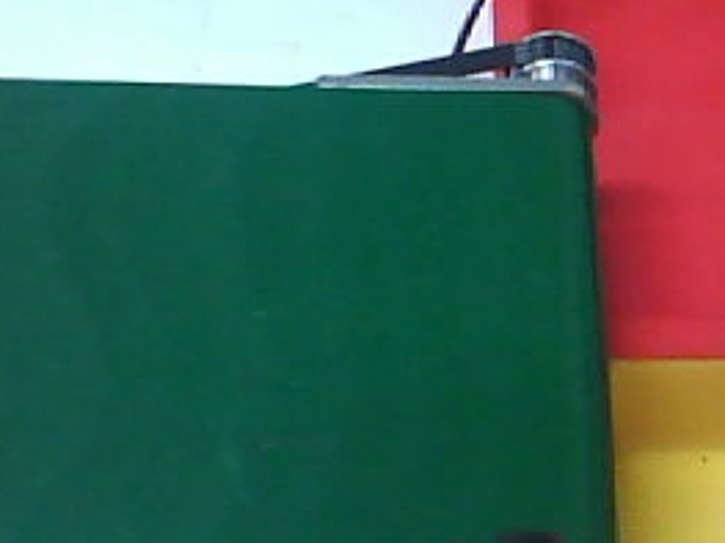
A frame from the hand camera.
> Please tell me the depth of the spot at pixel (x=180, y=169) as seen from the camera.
Roughly 36.5 cm from the viewpoint.
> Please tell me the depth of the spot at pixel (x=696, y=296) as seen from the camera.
Roughly 41.3 cm from the viewpoint.
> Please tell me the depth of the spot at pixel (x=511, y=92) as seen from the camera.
Roughly 37.9 cm from the viewpoint.
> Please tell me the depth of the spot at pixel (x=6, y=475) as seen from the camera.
Roughly 30.6 cm from the viewpoint.
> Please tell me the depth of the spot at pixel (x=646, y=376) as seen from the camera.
Roughly 36.6 cm from the viewpoint.
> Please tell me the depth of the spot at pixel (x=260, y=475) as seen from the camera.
Roughly 30.3 cm from the viewpoint.
